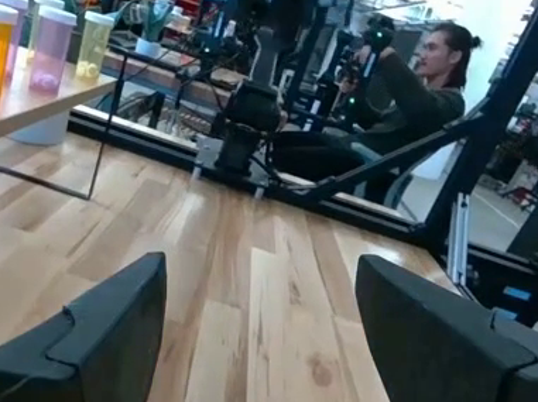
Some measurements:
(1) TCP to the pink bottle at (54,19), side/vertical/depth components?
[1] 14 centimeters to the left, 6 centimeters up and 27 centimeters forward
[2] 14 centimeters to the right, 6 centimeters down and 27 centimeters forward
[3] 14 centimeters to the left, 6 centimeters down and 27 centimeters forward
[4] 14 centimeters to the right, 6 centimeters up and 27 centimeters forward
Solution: 1
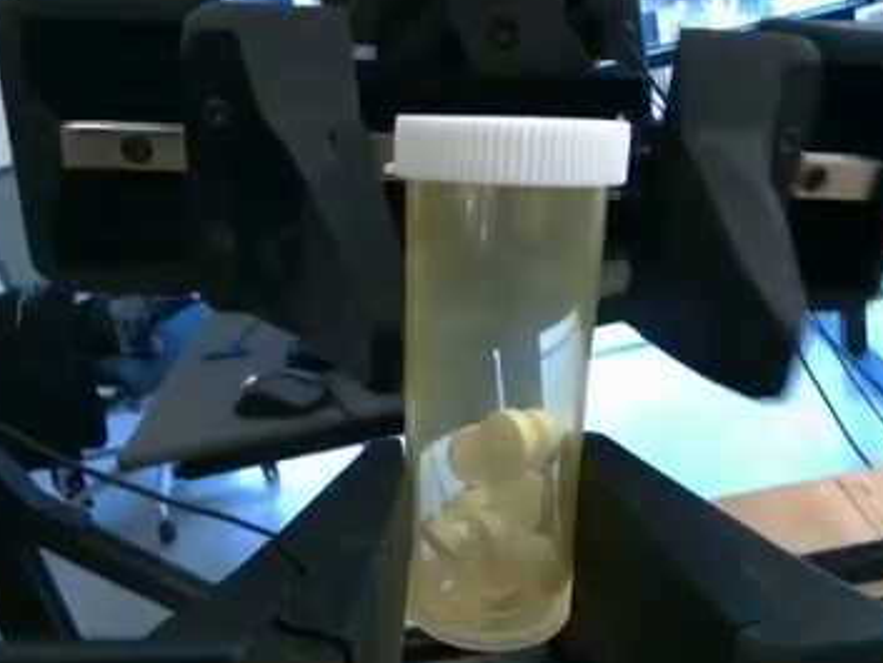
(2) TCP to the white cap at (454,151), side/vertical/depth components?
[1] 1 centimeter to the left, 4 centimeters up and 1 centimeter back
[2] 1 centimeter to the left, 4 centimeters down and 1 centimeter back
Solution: 1
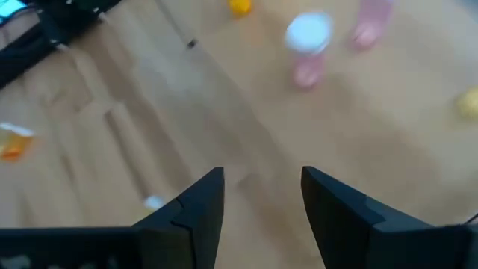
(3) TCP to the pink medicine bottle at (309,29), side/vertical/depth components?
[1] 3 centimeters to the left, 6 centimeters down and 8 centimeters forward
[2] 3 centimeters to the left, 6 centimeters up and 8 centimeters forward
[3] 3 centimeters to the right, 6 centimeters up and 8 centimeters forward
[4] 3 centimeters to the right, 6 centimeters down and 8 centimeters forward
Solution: 3
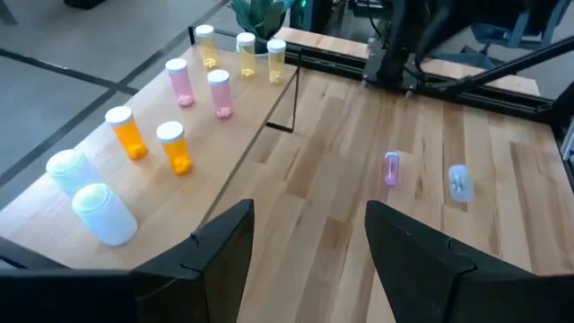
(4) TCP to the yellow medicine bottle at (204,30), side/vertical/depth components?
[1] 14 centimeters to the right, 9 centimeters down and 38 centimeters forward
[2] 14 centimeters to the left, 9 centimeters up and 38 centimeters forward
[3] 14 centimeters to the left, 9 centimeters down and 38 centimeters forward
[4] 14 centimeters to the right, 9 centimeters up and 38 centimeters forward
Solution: 2
